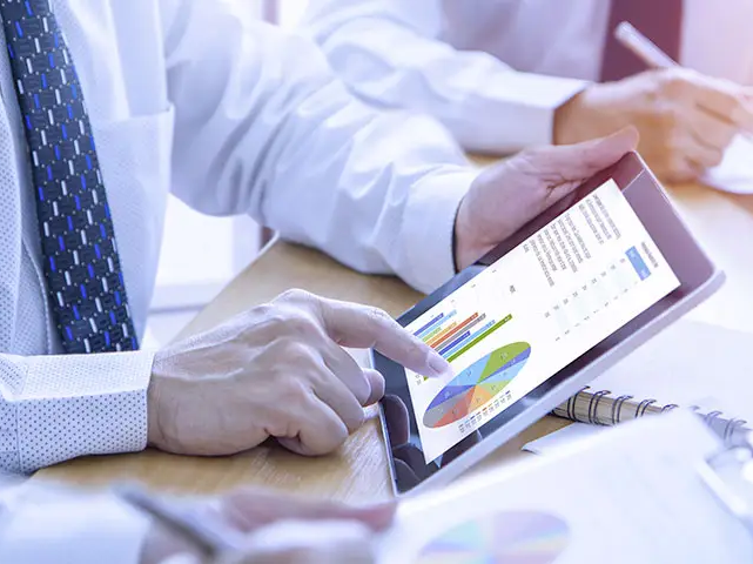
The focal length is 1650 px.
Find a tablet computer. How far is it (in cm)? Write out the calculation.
Position in the image: (539, 322)
Opposite edges: (389, 451), (673, 209)
Size in pixels = √((673 - 389)² + (451 - 209)²) = 373 px
Real size ≈ 20.9 cm
Distance from the camera = focal length · real size / size in pixels = 1650 · 20.9 / 373 = 92.5 cm
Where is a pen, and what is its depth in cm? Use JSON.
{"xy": [651, 53], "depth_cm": 137.6}
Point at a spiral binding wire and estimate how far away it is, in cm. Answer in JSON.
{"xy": [706, 416], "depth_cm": 89.9}
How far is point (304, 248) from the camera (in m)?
1.233
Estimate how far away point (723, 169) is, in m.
1.304
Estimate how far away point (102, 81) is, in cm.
115.2
